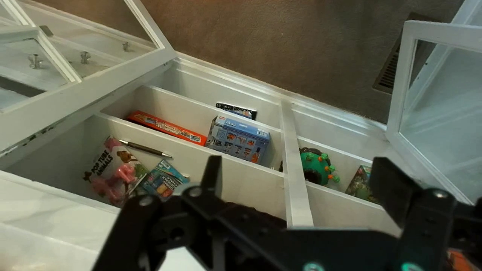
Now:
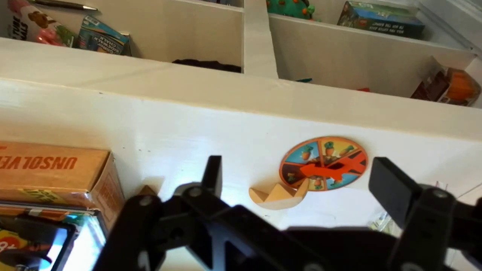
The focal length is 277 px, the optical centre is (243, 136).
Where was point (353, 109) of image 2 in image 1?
out of view
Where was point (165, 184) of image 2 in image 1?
out of view
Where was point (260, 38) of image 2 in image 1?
[304, 218]
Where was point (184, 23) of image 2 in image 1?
[235, 177]
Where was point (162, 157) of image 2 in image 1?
out of view
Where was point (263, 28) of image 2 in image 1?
[304, 207]
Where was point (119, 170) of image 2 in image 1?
out of view
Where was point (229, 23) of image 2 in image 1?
[271, 183]
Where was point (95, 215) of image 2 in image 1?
out of view
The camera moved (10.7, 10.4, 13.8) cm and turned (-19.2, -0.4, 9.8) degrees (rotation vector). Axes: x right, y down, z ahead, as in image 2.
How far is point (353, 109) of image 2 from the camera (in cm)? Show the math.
Same point in image 1: out of view, so can't triangulate
Depth by eye ≈ 28.9 cm
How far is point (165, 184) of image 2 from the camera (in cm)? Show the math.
Same point in image 1: out of view, so can't triangulate
Depth by eye ≈ 32.9 cm
